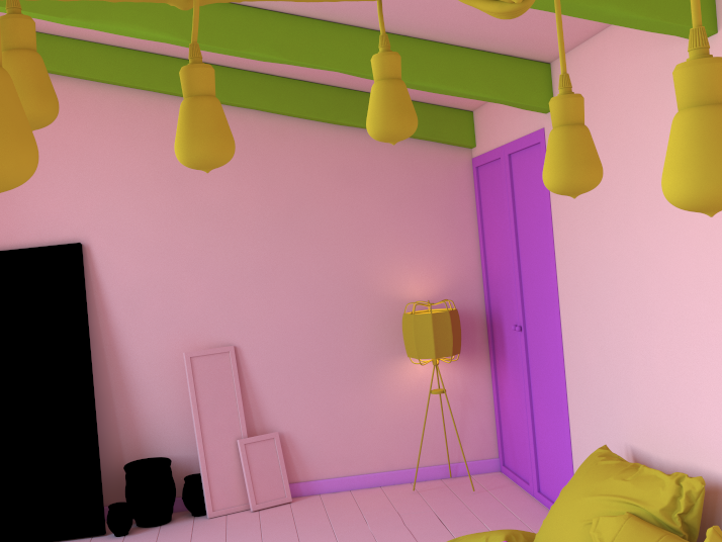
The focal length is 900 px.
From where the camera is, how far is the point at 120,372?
274 inches

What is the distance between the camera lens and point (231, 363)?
7033mm

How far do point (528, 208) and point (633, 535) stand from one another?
9.31ft

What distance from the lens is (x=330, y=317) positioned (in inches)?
283

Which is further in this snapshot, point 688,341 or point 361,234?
point 361,234

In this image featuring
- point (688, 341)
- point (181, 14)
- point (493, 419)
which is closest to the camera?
point (688, 341)

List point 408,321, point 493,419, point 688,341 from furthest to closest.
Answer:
point 493,419
point 408,321
point 688,341

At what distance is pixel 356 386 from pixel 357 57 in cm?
291

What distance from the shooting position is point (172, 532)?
6.48 meters

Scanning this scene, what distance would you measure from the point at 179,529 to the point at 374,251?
104 inches

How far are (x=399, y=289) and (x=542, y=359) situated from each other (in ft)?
4.93

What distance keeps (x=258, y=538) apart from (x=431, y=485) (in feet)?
5.29

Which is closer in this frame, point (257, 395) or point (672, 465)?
point (672, 465)

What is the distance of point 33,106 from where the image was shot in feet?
4.37

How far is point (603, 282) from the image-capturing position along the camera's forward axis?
16.5 ft

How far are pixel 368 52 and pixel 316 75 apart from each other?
1503 millimetres

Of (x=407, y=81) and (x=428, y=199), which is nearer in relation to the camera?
(x=407, y=81)

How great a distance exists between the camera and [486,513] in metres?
6.31

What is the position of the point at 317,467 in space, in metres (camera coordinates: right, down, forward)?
(-0.36, 1.59, 7.19)

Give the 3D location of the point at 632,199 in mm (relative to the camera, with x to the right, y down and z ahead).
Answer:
(1356, -355, 4575)

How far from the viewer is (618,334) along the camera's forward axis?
4891 millimetres

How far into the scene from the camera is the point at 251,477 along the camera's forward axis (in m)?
6.89

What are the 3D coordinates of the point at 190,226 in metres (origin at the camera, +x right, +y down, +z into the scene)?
(-1.34, -0.35, 7.03)
